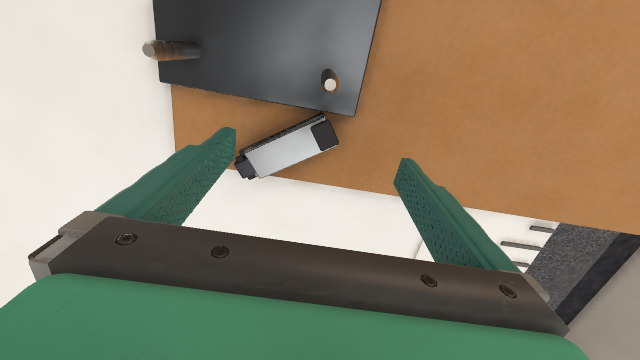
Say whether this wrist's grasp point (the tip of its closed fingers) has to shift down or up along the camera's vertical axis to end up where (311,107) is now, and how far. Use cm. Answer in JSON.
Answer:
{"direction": "up", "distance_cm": 4.6}

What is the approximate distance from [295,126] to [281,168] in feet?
0.134

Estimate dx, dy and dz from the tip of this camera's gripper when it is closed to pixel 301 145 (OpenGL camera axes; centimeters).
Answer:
(-1.5, 1.3, -2.8)

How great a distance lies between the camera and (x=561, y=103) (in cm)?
23.5

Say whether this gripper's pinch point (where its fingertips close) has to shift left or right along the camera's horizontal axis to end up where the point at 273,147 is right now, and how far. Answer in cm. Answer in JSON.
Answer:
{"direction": "left", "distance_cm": 4.1}

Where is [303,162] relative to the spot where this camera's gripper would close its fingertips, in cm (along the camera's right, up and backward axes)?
(-1.5, 0.0, -5.4)

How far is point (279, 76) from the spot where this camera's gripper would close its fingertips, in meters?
0.077

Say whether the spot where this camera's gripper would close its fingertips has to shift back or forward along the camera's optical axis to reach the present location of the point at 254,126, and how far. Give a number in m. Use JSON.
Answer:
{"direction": "forward", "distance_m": 0.038}

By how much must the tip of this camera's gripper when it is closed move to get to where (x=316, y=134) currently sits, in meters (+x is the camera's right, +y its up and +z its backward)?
(-0.002, 0.021, -0.018)

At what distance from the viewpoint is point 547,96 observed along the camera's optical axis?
23.2 cm

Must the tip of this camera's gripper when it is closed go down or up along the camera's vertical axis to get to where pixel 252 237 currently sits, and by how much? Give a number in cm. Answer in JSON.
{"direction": "down", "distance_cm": 3.5}

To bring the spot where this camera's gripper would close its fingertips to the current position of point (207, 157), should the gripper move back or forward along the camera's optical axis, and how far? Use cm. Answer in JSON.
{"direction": "back", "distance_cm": 6.0}

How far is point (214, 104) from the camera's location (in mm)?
237

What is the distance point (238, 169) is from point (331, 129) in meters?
0.097

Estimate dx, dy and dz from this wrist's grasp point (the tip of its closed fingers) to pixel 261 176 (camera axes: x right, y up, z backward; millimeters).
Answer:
(-54, -14, -42)

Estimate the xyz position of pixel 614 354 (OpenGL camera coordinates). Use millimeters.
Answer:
(1447, -857, -1291)

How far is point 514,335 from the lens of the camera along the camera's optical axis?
0.063 m

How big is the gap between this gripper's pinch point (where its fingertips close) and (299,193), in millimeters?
90

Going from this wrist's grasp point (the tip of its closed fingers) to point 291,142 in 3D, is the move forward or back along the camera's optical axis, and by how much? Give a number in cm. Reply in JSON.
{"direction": "forward", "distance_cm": 2.7}

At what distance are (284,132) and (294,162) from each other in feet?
0.097
